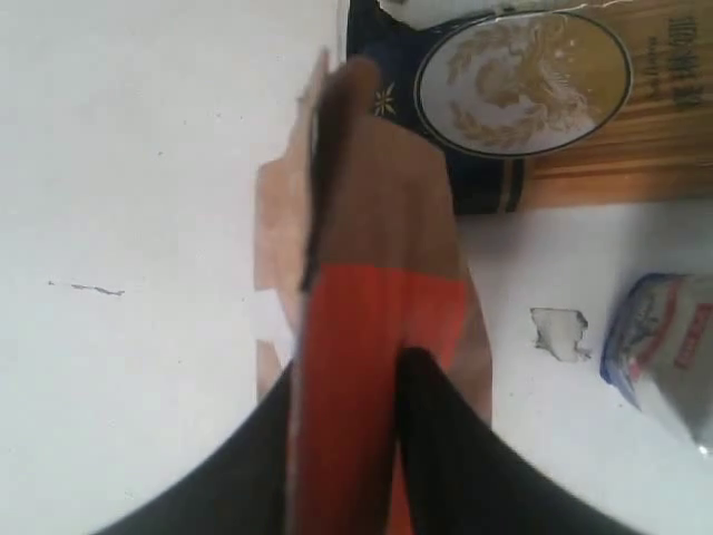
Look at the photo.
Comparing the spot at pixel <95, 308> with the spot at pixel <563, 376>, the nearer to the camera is the spot at pixel <563, 376>.
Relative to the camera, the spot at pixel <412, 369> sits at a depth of 4.1 inches.
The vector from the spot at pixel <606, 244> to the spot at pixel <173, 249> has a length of 7.4 inches.
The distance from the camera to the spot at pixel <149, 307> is 10.2 inches.
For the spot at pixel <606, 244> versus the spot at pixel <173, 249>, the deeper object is the spot at pixel <173, 249>.
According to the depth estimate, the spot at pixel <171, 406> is 10.0 inches from the camera.
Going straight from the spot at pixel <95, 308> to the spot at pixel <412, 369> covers 8.4 inches.
